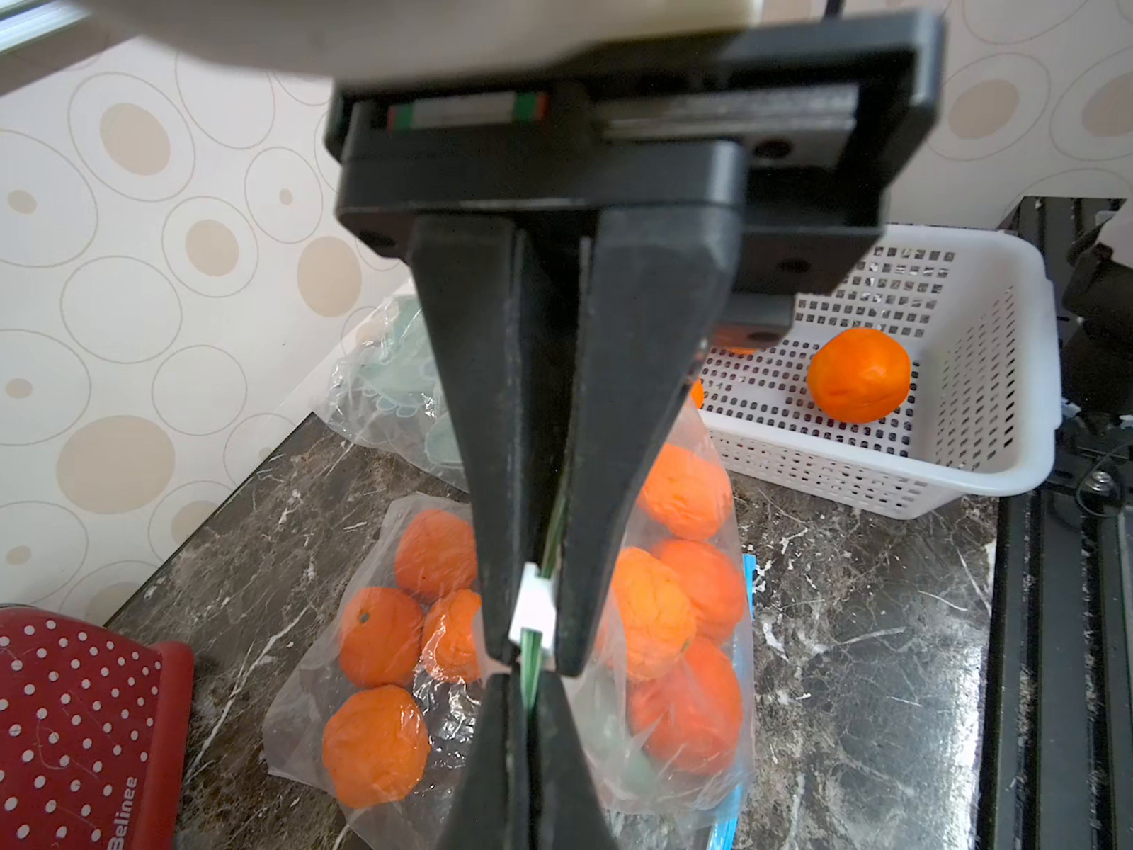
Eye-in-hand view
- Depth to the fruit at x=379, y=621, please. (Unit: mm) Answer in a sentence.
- The camera depth at the fruit at x=379, y=621 is 364 millimeters.
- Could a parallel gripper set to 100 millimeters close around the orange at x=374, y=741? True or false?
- True
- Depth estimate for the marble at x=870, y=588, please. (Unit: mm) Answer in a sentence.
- The marble at x=870, y=588 sits 355 millimeters from the camera.
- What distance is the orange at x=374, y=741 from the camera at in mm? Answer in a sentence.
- The distance from the camera to the orange at x=374, y=741 is 319 millimeters.
